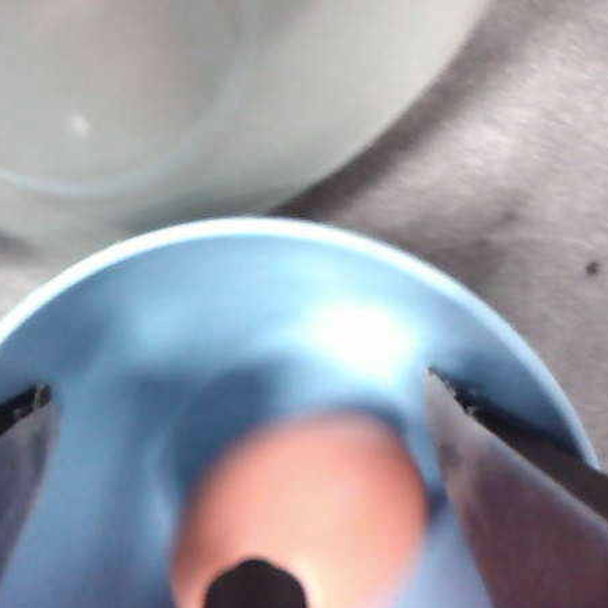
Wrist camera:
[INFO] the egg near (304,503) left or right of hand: right
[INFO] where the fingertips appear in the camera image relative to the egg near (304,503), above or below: above
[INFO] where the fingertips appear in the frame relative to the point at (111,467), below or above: above
